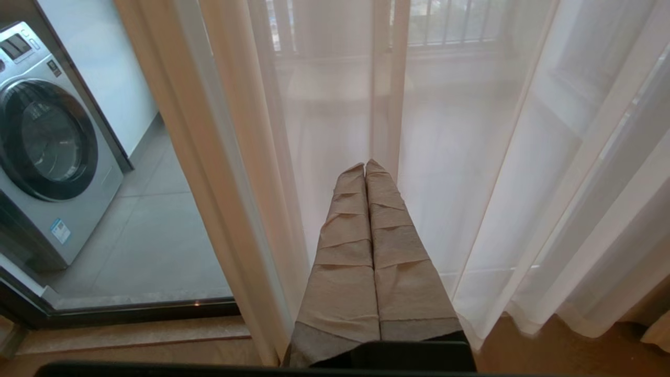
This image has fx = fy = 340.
Prompt: Distance of the point at <230, 326> from the lens?
Response: About 105.4 cm

Prompt: How far does the point at <25, 23> lie from the point of view of this shot?
Response: About 107.5 cm

Prompt: Give the range difference of the point at <90, 242> relative to the point at <243, 346>.
Response: About 30.3 cm

Prompt: Measure the straight-line distance from the point at <120, 296> to the point at <243, 346>.
Response: About 49.6 cm

